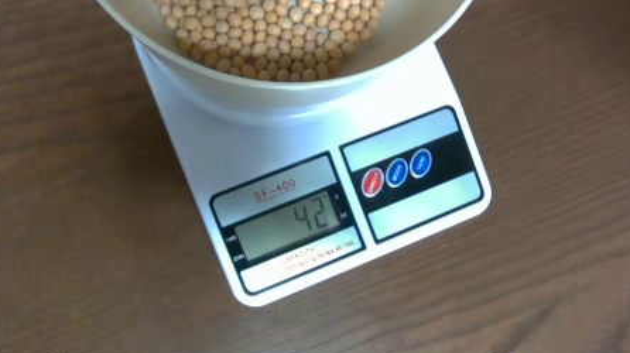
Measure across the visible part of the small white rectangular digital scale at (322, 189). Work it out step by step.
Real size: about 15.0 cm
Edge pixels: (188, 178), (448, 75)
Apparent size = sqrt((448 - 188)^2 + (178 - 75)^2) = 280 px
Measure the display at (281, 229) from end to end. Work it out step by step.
Real size: about 5.1 cm
Edge pixels: (242, 245), (332, 209)
Apparent size = sqrt((332 - 242)^2 + (245 - 209)^2) = 97 px
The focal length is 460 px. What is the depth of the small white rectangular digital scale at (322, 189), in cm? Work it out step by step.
Depth = focal length * real size / apparent size = 460 * 15.0 / 280 = 24.6 cm
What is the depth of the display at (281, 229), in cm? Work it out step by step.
Depth = focal length * real size / apparent size = 460 * 5.1 / 97 = 24.2 cm
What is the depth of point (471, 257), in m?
0.261
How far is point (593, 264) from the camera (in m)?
0.266
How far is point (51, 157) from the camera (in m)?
0.250
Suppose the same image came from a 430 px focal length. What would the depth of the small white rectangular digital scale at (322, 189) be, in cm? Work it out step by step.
Depth = focal length * real size / apparent size = 430 * 15.0 / 280 = 23.0 cm
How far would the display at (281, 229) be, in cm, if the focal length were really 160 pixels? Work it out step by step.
Depth = focal length * real size / apparent size = 160 * 5.1 / 97 = 8.4 cm
